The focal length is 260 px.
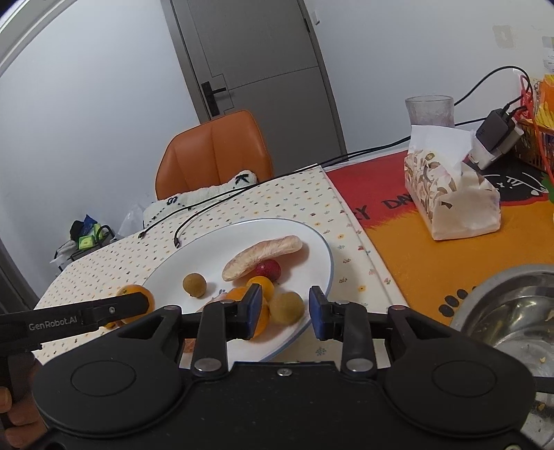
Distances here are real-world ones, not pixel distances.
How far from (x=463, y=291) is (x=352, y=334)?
172 millimetres

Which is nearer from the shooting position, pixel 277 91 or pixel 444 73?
pixel 444 73

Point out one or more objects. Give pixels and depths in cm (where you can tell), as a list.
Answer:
- steel bowl [512,304]
- dull brown longan [286,307]: 18.6 cm

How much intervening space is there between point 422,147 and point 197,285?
1.044 feet

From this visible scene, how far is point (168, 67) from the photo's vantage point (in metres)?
1.32

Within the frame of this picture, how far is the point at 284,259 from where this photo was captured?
263 mm

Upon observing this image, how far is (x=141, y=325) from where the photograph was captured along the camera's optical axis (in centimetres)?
7.3

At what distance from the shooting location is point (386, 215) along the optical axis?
31.3 cm

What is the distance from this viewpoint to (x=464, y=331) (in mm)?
110

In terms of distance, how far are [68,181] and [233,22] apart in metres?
1.71

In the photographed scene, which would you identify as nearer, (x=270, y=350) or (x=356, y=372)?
(x=356, y=372)

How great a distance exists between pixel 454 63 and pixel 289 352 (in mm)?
802

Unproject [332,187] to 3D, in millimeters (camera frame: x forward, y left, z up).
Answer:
(426, -80, 70)

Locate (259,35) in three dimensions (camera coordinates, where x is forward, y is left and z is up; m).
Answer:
(1.317, 0.167, 1.241)

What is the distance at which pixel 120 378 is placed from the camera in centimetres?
4.3

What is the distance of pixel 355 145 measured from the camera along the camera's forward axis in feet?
5.04

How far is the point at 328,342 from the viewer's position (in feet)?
0.60

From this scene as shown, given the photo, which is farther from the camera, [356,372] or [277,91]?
[277,91]
